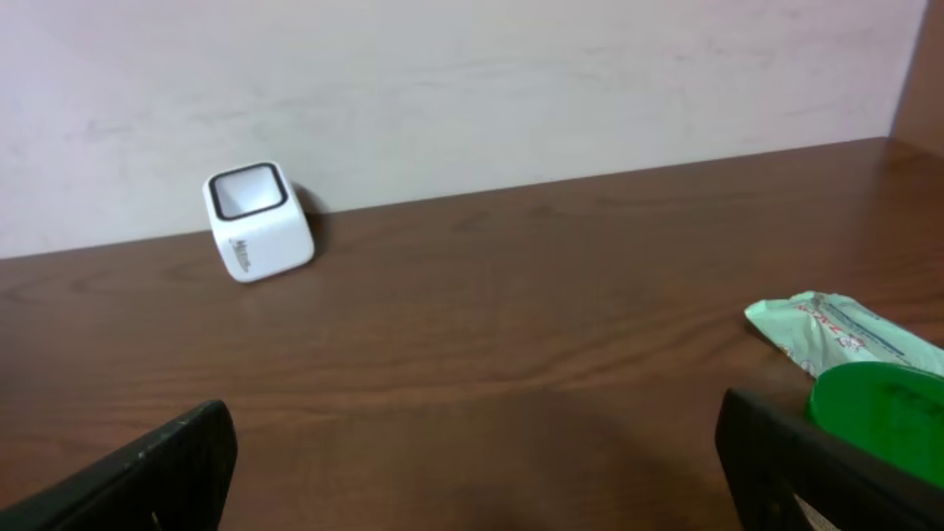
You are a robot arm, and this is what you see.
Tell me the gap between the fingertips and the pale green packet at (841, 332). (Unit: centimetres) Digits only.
29.9

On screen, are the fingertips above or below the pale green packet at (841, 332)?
below

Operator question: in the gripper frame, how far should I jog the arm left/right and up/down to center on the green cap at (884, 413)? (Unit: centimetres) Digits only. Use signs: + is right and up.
[16.2, -5.9]

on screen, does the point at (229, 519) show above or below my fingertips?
below

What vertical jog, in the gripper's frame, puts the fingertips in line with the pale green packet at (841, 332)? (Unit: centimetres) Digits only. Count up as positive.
-8.7

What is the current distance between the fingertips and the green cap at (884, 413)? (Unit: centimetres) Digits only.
18.7

